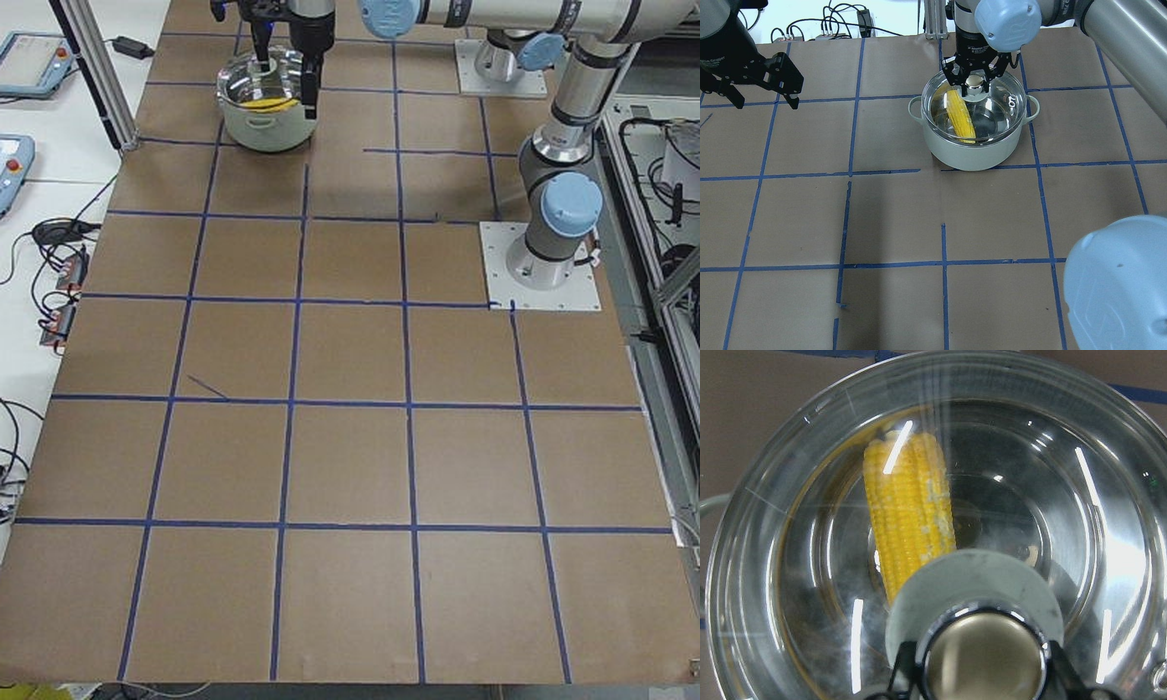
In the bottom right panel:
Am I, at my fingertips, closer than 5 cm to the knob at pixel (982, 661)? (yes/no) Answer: yes
